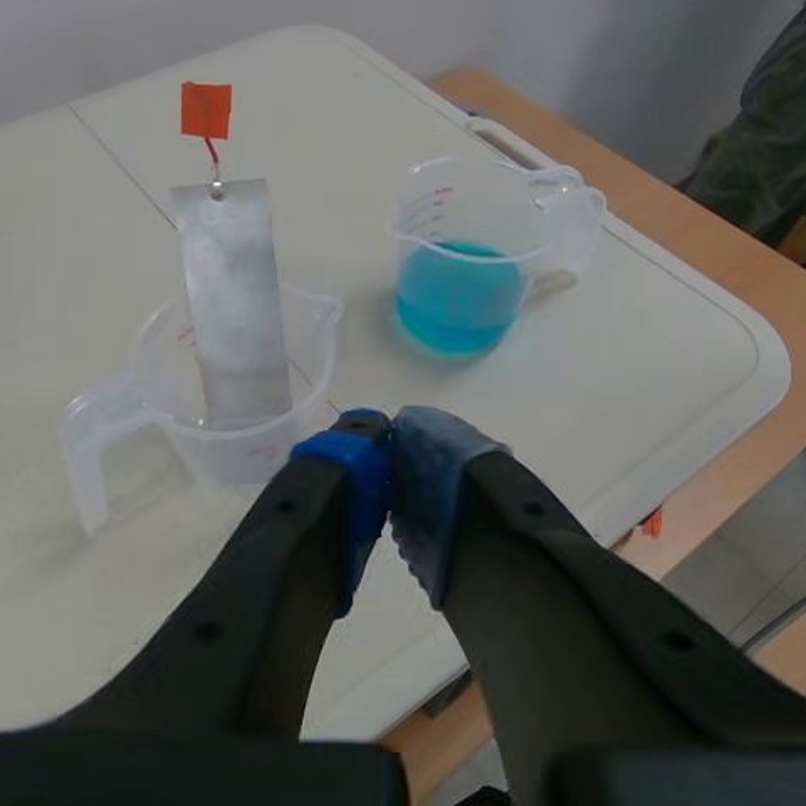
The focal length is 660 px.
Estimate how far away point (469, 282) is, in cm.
35.7
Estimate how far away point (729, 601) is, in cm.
125.9
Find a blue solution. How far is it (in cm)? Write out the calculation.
Location: (457, 306)
Edge pixels: (398, 290), (519, 305)
Apparent size = sqrt((519 - 398)**2 + (305 - 290)**2) = 122 px
Actual size ~ 7.1 cm
Distance = focal length * actual size / apparent size = 660 * 7.1 / 122 = 38.4 cm
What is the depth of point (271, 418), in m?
0.287
